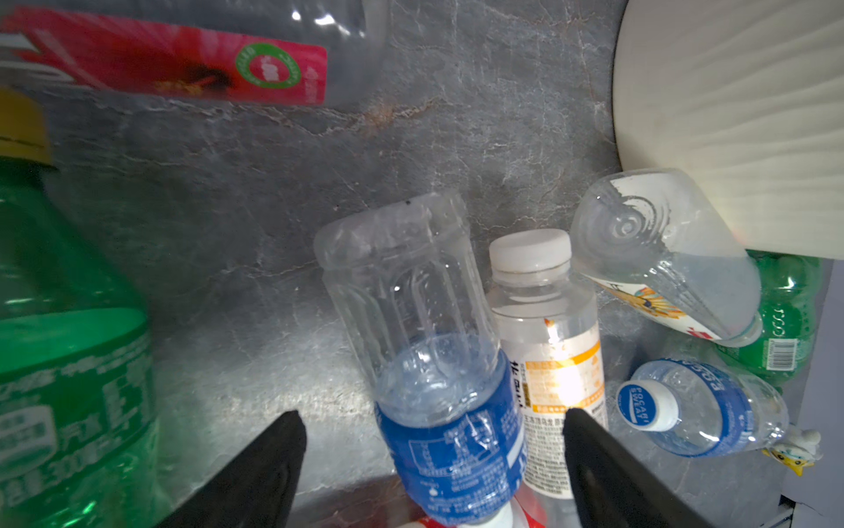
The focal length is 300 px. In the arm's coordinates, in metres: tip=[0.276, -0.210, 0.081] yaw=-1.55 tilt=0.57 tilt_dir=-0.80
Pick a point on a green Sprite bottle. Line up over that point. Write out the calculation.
Green Sprite bottle: at (77, 398)
Where the gripper would land: (407, 408)
Offset right in the picture ≈ -0.087 m
Offset up in the picture ≈ 0.020 m
Picture right, in the arm's axes = (cos(yaw), sin(yaw)) = (cos(-1.55), sin(-1.55)) = (0.021, -1.000)
Picture up, in the arm's axes = (-sin(yaw), cos(yaw)) = (1.000, 0.021)
Move = offset right × picture right + offset up × picture up = -0.087 × (0.021, -1.000) + 0.020 × (1.000, 0.021) = (0.018, 0.087) m
New position = tip + move = (0.276, -0.210) + (0.018, 0.087) = (0.294, -0.123) m
Length of the move = √(0.018² + 0.087²) = 0.089 m
Lined up to begin with (within 0.02 m)? 0.089 ≥ 0.02, so no
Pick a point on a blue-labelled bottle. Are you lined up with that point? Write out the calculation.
Blue-labelled bottle: at (394, 255)
Where the gripper would land: (407, 408)
Offset right in the picture ≈ -0.007 m
Offset up in the picture ≈ 0.052 m
Picture right, in the arm's axes = (cos(yaw), sin(yaw)) = (cos(-1.55), sin(-1.55)) = (0.021, -1.000)
Picture up, in the arm's axes = (-sin(yaw), cos(yaw)) = (1.000, 0.021)
Move = offset right × picture right + offset up × picture up = -0.007 × (0.021, -1.000) + 0.052 × (1.000, 0.021) = (0.052, 0.008) m
New position = tip + move = (0.276, -0.210) + (0.052, 0.008) = (0.328, -0.202) m
Length of the move = √(0.052² + 0.008²) = 0.053 m
Lined up (within 0.02 m)? 0.053 ≥ 0.02, so no
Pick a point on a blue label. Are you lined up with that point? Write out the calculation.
Blue label: at (461, 460)
Where the gripper would land: (407, 408)
Offset right in the picture ≈ 0.019 m
Offset up in the picture ≈ -0.020 m
Picture right, in the arm's axes = (cos(yaw), sin(yaw)) = (cos(-1.55), sin(-1.55)) = (0.021, -1.000)
Picture up, in the arm's axes = (-sin(yaw), cos(yaw)) = (1.000, 0.021)
Move = offset right × picture right + offset up × picture up = 0.019 × (0.021, -1.000) + (-0.020) × (1.000, 0.021) = (-0.020, -0.019) m
New position = tip + move = (0.276, -0.210) + (-0.020, -0.019) = (0.256, -0.229) m
Length of the move = √((-0.020)² + (-0.019)²) = 0.028 m
Lined up (within 0.02 m)? 0.028 ≥ 0.02, so no
